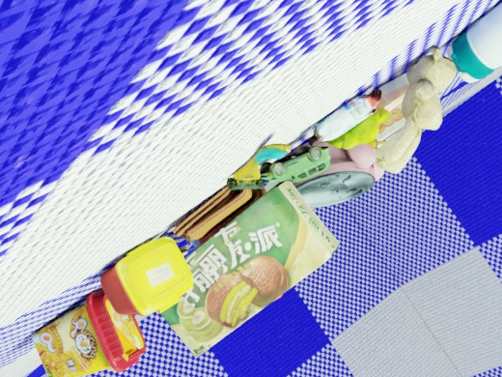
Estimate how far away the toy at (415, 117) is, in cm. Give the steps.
Edge pixels: (441, 50), (393, 173)
Physical size ≈ 15.9 cm
Size in the image = √((441 - 393)² + (173 - 50)²) = 132 px
Focal length ≈ 890 px
Distance = focal length · physical size / size in the image = 890 · 15.9 / 132 = 107.2 cm
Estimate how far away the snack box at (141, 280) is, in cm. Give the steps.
Edge pixels: (108, 301), (185, 258)
Physical size ≈ 10.7 cm
Size in the image = √((185 - 108)² + (301 - 258)²) = 88 px
Distance = focal length · physical size / size in the image = 890 · 10.7 / 88 = 108.2 cm
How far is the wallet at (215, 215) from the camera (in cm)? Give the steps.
Edge pixels: (188, 239), (250, 190)
Physical size ≈ 10.0 cm
Size in the image = √((250 - 188)² + (239 - 190)²) = 79 px
Distance = focal length · physical size / size in the image = 890 · 10.0 / 79 = 112.7 cm
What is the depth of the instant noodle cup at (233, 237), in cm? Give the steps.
Edge pixels: (263, 196), (262, 306)
Physical size ≈ 15.6 cm
Size in the image = √((263 - 262)² + (306 - 196)²) = 110 px
Distance = focal length · physical size / size in the image = 890 · 15.6 / 110 = 126.2 cm
